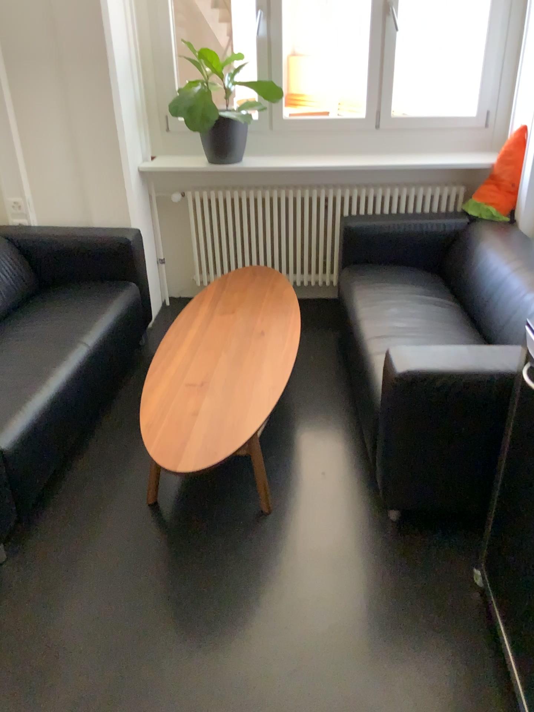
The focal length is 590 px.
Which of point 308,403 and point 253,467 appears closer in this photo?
point 253,467

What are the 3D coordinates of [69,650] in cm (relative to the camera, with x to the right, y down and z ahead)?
(-55, 86, 167)

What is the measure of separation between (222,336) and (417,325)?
816 mm

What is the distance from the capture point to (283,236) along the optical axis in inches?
140

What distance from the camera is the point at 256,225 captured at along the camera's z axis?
140 inches

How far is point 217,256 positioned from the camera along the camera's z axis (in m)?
3.67

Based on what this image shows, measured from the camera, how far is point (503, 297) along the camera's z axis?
2326 millimetres

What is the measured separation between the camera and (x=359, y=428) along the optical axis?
2570 mm

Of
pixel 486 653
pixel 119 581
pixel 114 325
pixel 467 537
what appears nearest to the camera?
pixel 486 653

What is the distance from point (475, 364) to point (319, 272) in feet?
6.49

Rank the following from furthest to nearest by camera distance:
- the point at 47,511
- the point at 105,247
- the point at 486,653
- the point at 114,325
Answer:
the point at 105,247 > the point at 114,325 > the point at 47,511 > the point at 486,653

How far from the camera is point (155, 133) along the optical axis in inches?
137

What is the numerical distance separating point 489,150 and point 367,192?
0.76 metres

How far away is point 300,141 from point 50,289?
1.66m

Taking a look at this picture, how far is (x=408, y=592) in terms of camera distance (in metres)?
1.82

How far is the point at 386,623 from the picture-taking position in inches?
67.9

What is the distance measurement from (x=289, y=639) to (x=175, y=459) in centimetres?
61

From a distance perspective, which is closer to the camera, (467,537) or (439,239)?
(467,537)

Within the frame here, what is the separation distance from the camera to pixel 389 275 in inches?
121

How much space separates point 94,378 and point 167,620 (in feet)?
3.89

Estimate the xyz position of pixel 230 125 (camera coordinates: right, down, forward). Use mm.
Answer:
(-193, -1230, 3250)

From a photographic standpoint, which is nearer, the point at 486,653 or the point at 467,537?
the point at 486,653

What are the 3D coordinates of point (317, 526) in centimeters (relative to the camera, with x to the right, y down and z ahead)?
(18, 63, 208)
